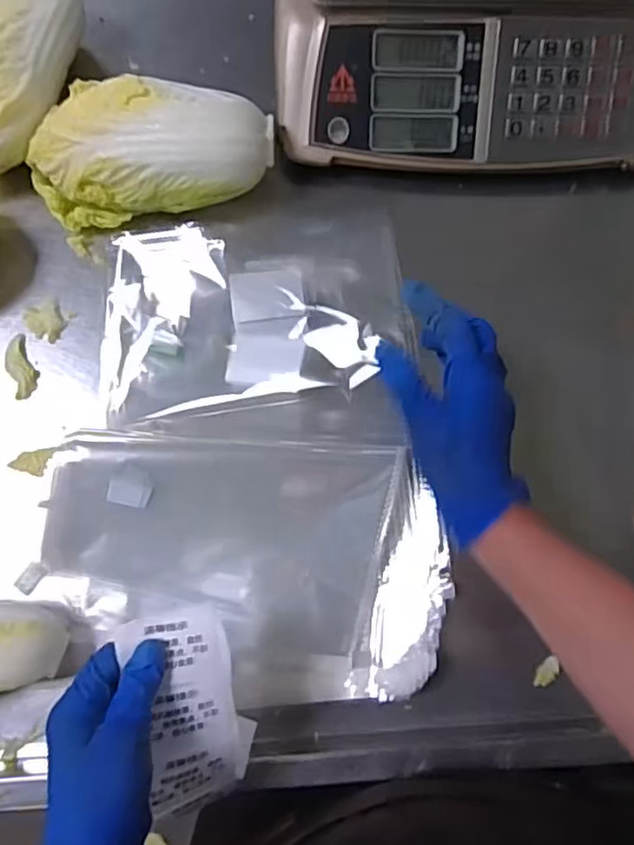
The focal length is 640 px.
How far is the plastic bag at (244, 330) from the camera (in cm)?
52.3
